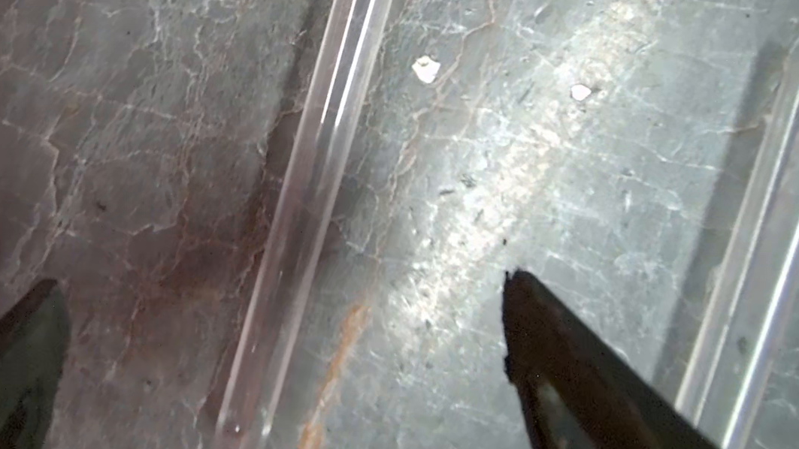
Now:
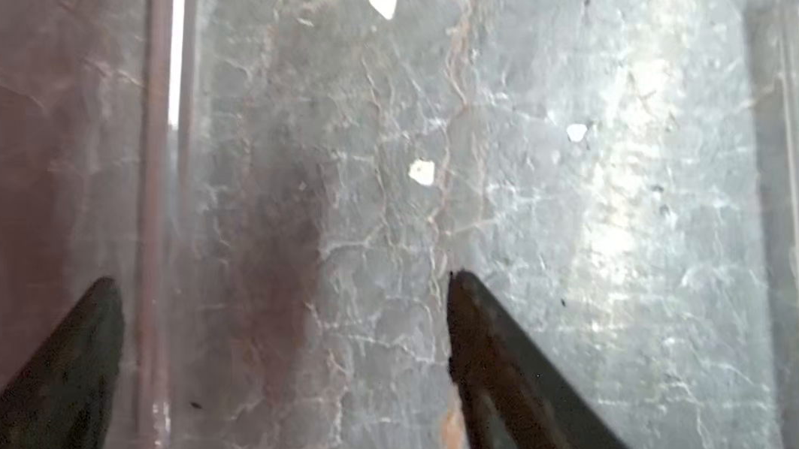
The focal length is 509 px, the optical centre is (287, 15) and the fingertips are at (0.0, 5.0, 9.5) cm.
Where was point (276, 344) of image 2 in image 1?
[211, 176]
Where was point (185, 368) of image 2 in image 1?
[104, 164]
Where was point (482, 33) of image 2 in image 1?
out of view
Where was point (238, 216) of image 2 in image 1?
[225, 34]
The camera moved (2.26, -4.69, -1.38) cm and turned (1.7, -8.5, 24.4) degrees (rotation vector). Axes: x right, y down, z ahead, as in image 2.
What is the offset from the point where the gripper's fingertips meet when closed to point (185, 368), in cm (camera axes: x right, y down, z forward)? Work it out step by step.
Same point in image 1: (104, 164)
Lens distortion: small, but non-square pixels can throw off triangulation
Depth ≈ 15.9 cm
Right of the camera ≈ -3.2 cm
Down from the camera ≈ 10.4 cm
Offset = (right, down, depth) - fingertips = (-3.2, 10.4, 15.9) - (0.0, 5.0, 9.5) = (-3.2, 5.4, 6.4) cm
Between the fingers? no
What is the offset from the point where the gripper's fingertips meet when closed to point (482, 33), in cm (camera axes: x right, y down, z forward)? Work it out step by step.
Same point in image 1: out of view, so can't triangulate
Depth ≈ 14.8 cm
Right of the camera = (x - centre x) * depth / focal length = (482 - 287) * 14.8 / 509 = 5.7 cm
Down from the camera = (y - centre y) * depth / focal length = (33 - 15) * 14.8 / 509 = 0.5 cm
Offset = (right, down, depth) - fingertips = (5.7, 0.5, 14.8) - (0.0, 5.0, 9.5) = (5.7, -4.5, 5.3) cm
Between the fingers? no
